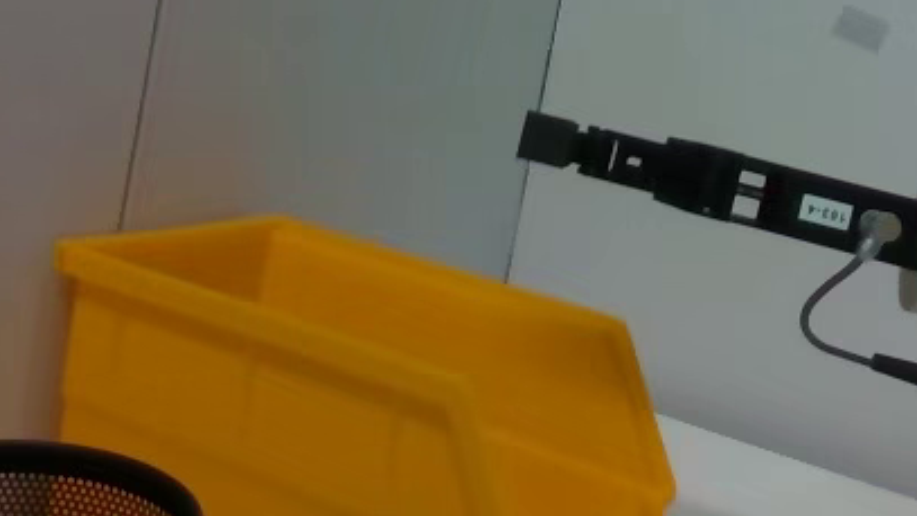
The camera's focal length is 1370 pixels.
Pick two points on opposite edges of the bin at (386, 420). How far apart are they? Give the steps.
Real size ≈ 22.9 cm
Edge pixels: (64, 404), (650, 404)
Apparent size = 650 - 64 = 586 px
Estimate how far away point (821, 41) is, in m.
0.853
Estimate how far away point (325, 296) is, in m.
0.617
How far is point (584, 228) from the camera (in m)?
0.909
